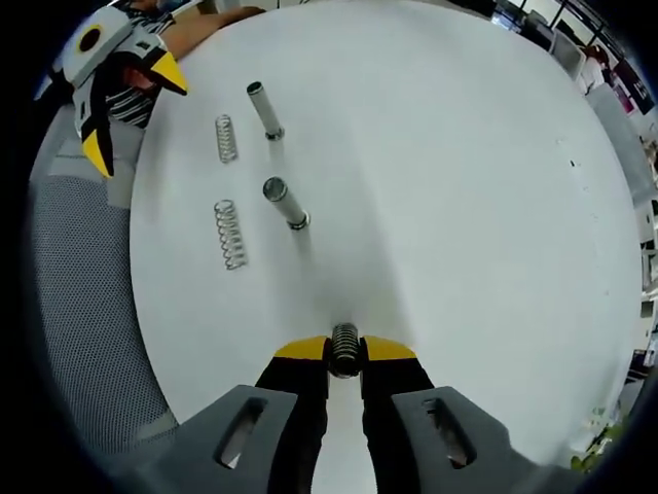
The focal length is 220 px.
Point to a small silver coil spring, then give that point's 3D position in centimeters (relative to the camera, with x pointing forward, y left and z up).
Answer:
[344, 349], at (10.8, -0.4, -5.6)

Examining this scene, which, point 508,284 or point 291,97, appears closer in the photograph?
point 508,284

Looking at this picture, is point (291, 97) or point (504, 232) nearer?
point (504, 232)

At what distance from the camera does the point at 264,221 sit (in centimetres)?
15.1

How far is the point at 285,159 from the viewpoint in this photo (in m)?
0.16

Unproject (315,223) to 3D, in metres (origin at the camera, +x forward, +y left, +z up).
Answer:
(0.149, 0.015, 0.014)

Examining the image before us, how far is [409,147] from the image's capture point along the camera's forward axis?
158mm

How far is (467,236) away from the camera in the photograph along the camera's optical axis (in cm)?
14.4

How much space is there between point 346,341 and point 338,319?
22mm

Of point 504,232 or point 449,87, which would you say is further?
point 449,87

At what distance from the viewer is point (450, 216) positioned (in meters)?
0.15

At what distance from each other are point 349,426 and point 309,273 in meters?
0.12

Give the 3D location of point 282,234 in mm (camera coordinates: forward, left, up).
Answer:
(149, 38, 7)

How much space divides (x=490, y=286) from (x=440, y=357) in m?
0.07

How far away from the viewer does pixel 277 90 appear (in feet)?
0.58

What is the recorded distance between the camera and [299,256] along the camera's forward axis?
14.6 cm

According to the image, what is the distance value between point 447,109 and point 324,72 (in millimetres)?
133

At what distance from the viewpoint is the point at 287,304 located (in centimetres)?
14.0
